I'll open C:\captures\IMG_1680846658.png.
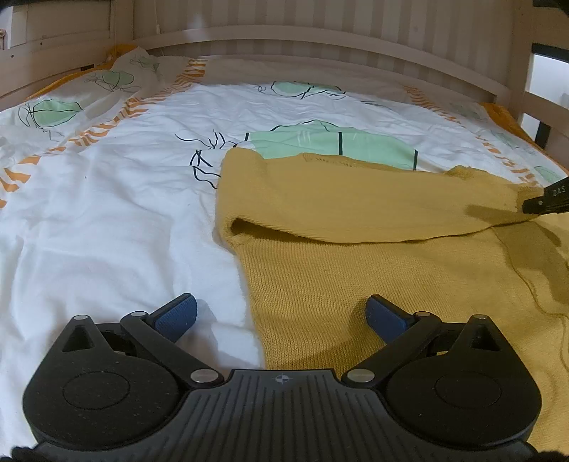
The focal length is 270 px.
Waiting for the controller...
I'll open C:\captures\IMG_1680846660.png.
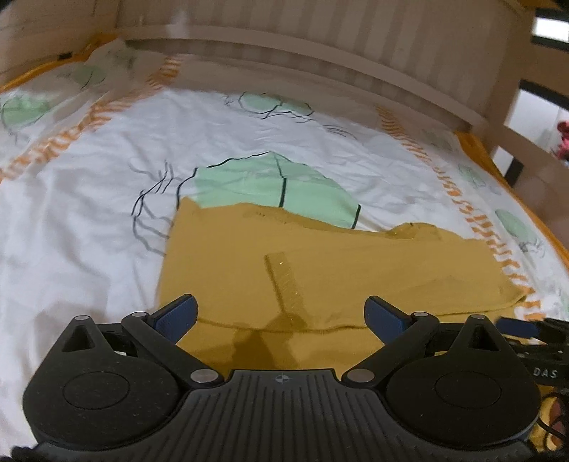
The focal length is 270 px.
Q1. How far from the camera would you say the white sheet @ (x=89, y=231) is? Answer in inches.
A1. 8 inches

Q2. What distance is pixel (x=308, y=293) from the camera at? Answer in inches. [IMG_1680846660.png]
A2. 8 inches

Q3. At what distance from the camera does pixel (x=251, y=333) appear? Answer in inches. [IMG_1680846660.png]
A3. 7 inches

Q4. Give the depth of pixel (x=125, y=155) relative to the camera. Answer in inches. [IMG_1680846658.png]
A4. 10 inches

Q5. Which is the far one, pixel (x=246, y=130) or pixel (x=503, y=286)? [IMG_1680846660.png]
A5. Pixel (x=246, y=130)

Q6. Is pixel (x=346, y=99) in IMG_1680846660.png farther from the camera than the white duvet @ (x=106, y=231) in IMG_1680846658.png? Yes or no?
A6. Yes

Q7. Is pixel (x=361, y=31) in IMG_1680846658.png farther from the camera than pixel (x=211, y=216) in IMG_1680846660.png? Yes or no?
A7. Yes

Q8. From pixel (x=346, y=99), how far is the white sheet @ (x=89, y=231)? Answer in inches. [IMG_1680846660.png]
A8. 36 inches

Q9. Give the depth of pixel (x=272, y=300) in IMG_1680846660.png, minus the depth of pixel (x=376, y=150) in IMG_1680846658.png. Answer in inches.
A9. -4 inches

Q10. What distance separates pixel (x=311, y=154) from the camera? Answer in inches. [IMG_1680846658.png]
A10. 11 inches

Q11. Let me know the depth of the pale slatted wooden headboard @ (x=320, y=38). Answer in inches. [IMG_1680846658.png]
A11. 32 inches

